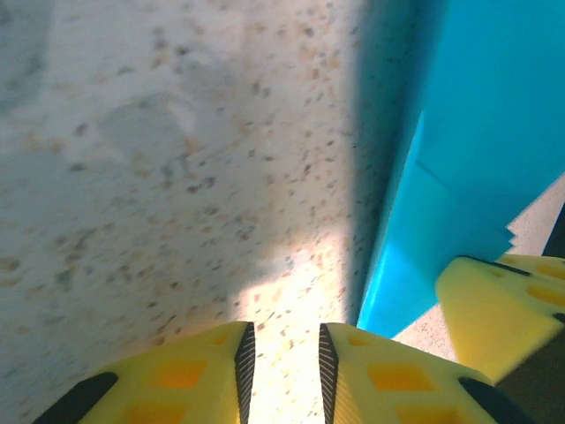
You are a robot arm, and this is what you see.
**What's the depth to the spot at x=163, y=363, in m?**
I'd say 0.068 meters.

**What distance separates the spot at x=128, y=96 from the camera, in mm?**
The camera is 59 millimeters from the spot at x=128, y=96.

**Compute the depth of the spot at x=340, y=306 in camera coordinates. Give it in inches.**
Estimated at 5.4 inches.

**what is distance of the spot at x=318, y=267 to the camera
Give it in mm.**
It's about 117 millimeters away.

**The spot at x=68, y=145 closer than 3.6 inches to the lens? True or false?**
True

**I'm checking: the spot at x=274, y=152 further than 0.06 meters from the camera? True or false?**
True

